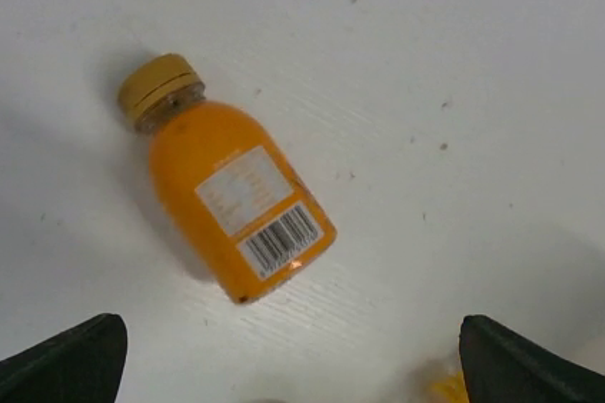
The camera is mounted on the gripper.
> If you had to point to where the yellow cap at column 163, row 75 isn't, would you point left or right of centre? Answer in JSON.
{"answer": "right"}
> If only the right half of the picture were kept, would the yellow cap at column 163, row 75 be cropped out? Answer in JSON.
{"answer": "yes"}
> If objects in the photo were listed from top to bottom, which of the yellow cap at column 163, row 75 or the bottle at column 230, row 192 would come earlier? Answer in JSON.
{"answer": "the yellow cap"}
